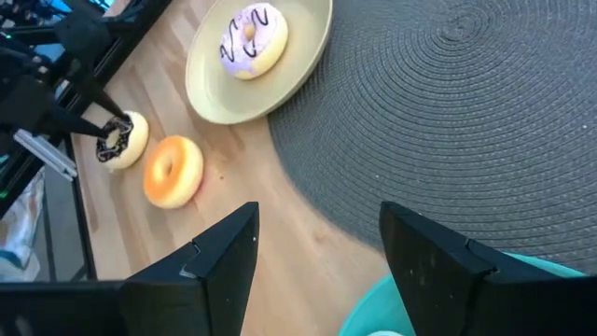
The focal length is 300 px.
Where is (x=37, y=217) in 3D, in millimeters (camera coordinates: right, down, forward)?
(-2063, 413, 2381)

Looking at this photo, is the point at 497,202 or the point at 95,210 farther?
the point at 95,210

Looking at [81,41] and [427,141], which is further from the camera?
[81,41]

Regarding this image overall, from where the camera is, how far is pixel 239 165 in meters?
0.32

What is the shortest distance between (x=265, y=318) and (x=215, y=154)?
17.6cm

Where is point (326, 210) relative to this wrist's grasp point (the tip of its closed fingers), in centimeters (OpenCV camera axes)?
(1.4, 1.8, 14.3)

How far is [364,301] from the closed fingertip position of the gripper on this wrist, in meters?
0.12

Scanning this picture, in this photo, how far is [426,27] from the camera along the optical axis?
251mm

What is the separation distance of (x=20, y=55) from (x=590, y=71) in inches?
18.96

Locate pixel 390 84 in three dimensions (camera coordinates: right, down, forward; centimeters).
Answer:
(7.8, -6.8, 25.3)

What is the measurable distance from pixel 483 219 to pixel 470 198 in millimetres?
16

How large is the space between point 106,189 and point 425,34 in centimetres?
44.2

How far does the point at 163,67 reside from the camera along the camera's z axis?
0.44m

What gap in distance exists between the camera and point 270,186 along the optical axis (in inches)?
11.33

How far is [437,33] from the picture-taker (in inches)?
9.63

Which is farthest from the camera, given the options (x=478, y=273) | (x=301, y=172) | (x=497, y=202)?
(x=301, y=172)

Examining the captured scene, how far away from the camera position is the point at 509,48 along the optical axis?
214 mm

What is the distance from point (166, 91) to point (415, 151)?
1.124 feet

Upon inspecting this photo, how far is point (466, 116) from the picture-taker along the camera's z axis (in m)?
0.22

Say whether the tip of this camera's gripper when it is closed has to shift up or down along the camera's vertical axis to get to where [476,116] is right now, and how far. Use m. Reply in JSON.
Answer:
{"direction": "up", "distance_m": 0.054}

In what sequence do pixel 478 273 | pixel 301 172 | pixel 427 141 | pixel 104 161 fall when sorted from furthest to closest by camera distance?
pixel 104 161, pixel 301 172, pixel 427 141, pixel 478 273

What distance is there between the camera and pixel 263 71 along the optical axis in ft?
1.06

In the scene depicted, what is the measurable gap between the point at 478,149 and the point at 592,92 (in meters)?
0.07

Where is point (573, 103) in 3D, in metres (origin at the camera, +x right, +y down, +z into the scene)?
(0.174, -0.040, 0.188)

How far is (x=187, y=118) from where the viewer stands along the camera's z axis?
379 millimetres

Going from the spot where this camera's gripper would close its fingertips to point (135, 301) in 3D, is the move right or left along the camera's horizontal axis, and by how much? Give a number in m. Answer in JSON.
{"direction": "left", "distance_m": 0.030}
